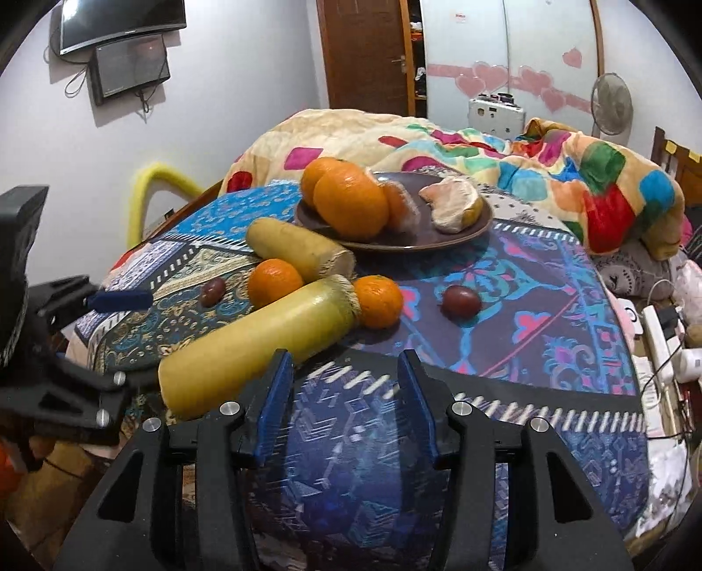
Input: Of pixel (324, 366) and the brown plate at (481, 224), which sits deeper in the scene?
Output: the brown plate at (481, 224)
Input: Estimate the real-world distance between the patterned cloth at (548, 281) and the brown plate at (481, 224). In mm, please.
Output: about 76 millimetres
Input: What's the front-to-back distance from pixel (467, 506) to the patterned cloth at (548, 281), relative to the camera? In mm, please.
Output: about 134 millimetres
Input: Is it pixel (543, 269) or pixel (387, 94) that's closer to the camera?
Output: pixel (543, 269)
